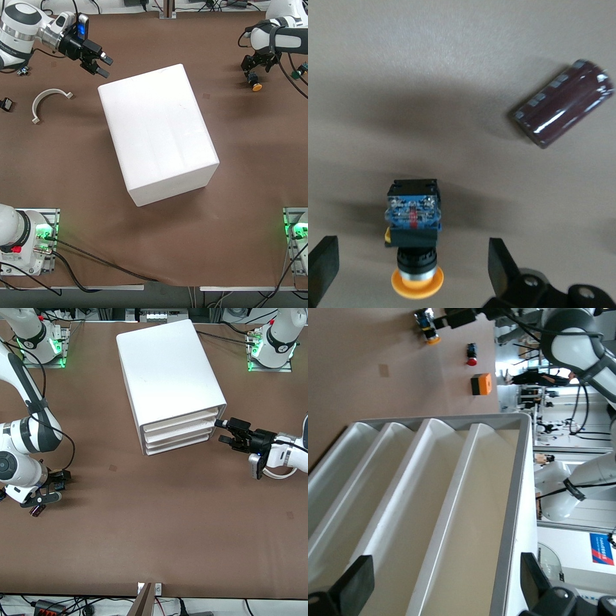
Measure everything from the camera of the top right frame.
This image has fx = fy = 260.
What horizontal-and-vertical displacement aligns the gripper with the dark cylindrical capacitor @ [563, 103]?

right by 8.7 cm; up by 8.8 cm

